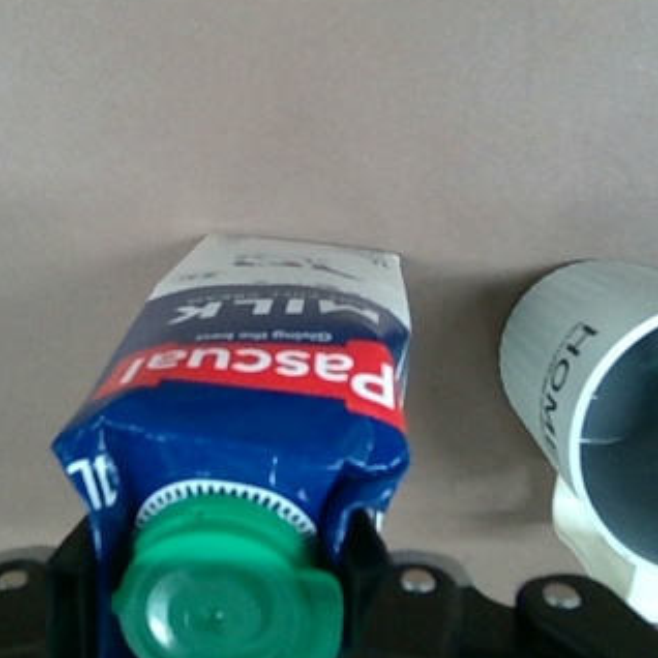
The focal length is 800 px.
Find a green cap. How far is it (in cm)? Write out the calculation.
Position in the image: (226, 615)
Edge pixels: (114, 593), (340, 593)
Span in the image = 340 - 114 = 226 px
Physical span ~ 3.6 cm
Depth = focal length * physical span / span in the image = 800 * 3.6 / 226 = 12.7 cm
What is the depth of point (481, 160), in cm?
30.6
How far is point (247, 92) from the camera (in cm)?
30.6
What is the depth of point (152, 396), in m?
0.14
